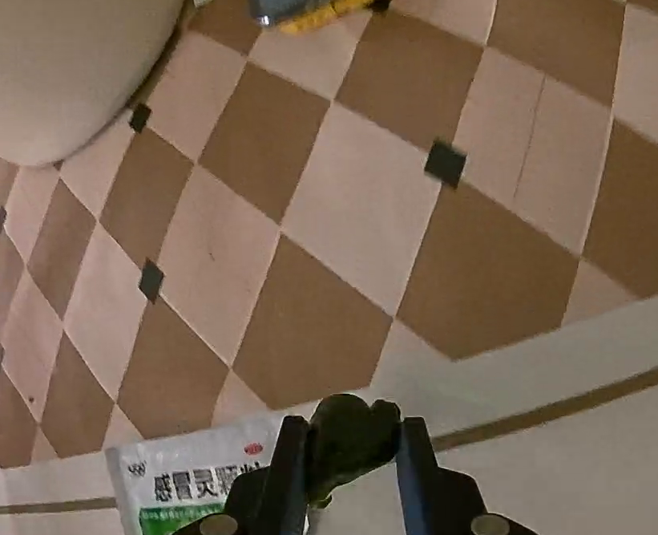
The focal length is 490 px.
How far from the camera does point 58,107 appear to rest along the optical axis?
209 mm

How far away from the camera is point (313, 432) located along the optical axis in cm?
11.5

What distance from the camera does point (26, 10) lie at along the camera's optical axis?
167mm

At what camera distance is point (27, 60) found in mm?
182

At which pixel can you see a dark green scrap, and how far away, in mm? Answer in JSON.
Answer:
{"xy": [351, 435], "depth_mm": 113}

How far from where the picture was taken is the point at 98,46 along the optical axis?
0.668ft

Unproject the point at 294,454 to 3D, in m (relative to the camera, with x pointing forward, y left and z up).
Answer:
(0.103, 0.008, -0.040)

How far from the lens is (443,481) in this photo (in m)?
0.092

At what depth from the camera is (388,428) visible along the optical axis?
0.376 feet

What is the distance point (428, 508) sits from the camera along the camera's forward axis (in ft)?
0.275

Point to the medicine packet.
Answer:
[189,490]
